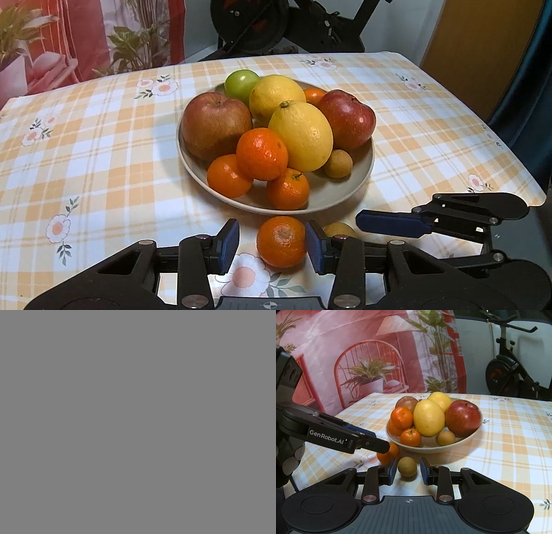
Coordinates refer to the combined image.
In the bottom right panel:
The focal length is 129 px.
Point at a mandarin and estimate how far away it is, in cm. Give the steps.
Pixel: (388, 453)
Endpoints: (378, 460), (398, 446)
Span in pixels = √((398 - 378)² + (460 - 446)²) = 24 px
True span ≈ 3.8 cm
Distance from the camera = focal length × true span / span in pixels = 129 × 3.8 / 24 = 20.4 cm
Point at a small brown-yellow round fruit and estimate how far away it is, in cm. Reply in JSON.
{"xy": [407, 466], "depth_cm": 14.6}
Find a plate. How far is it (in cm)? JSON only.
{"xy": [431, 449], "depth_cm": 17.4}
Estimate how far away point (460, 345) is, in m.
0.760
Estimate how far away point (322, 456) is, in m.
0.273
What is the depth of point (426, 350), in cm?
70.9
